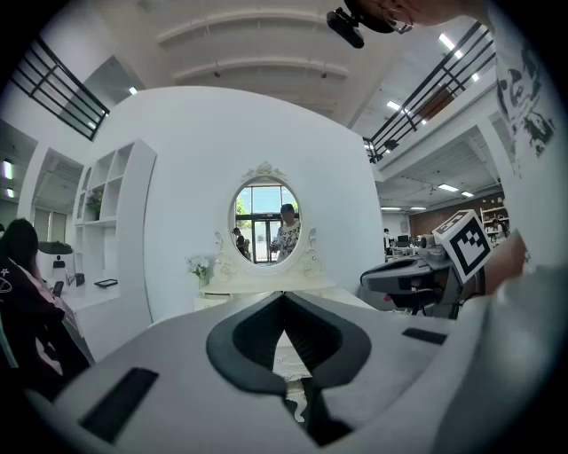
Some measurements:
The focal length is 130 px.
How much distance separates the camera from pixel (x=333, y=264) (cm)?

82.7 cm

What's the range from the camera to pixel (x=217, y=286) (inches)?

26.9 in

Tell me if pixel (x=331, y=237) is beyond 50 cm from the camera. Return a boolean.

true

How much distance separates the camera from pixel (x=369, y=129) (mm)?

3227 mm

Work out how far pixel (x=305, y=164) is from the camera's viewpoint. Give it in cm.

90.9 cm

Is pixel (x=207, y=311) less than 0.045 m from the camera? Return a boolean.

false

